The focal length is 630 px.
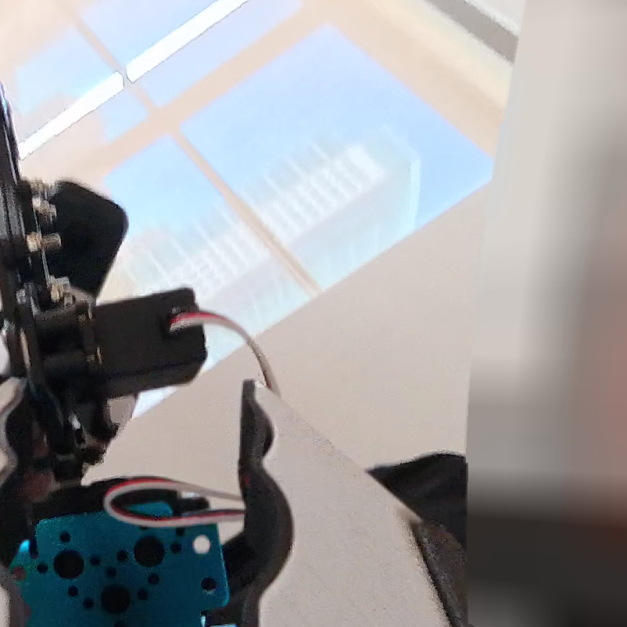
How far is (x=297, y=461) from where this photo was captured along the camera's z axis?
106 millimetres

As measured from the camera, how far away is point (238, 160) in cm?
217.4

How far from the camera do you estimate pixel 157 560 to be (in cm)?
14.5

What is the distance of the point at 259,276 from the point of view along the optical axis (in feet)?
6.437

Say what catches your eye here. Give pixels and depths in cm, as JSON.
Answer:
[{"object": "black servo", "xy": [143, 345], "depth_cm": 14.9}]
